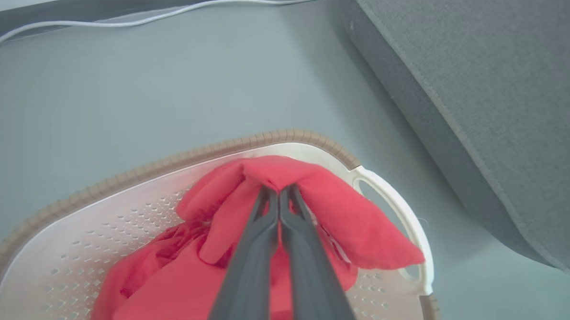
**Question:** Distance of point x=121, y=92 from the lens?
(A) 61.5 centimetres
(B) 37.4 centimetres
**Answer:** B

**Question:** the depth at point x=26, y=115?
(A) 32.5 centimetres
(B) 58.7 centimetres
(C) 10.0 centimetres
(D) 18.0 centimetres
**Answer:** A

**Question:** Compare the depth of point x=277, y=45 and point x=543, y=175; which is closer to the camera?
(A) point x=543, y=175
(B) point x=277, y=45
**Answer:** A

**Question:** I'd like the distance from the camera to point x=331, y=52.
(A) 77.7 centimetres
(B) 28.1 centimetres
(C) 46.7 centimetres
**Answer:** C

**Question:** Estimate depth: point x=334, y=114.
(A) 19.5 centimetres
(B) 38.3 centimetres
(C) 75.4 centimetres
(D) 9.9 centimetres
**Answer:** B

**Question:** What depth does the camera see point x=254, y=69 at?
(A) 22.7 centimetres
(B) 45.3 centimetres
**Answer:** B

